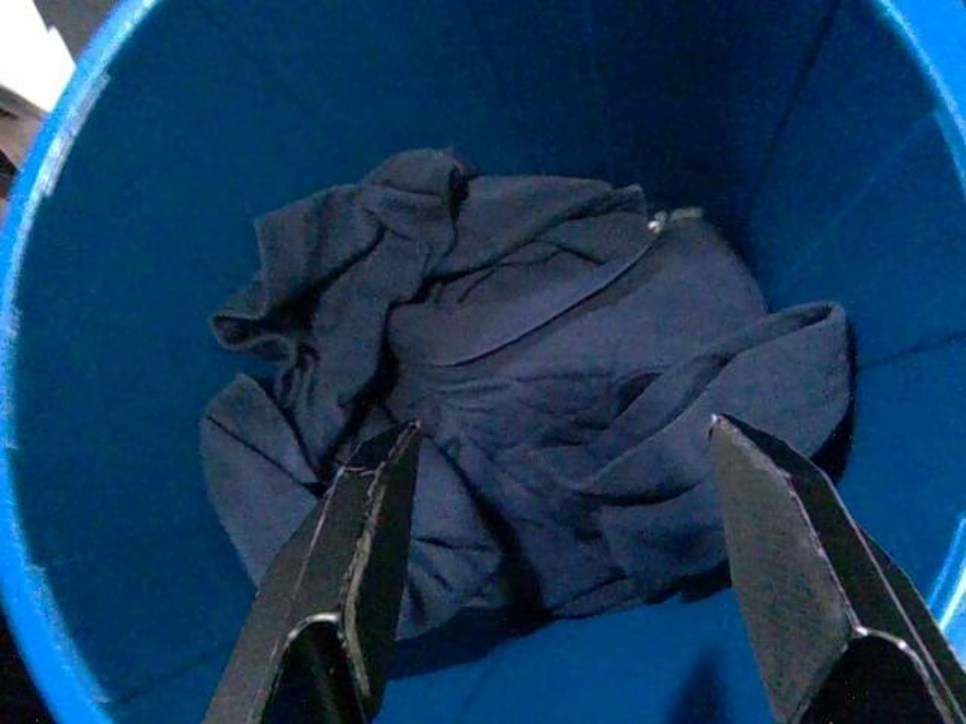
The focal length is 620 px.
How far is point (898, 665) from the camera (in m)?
0.07
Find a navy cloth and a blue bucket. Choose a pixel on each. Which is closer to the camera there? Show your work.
Navy cloth: at (565, 335), depth ~ 30.1 cm
Blue bucket: at (806, 121), depth ~ 19.3 cm
Compare the depths: 19.3 < 30.1
Closer to the camera: blue bucket
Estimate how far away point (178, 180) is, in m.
0.24
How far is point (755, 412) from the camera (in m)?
0.21
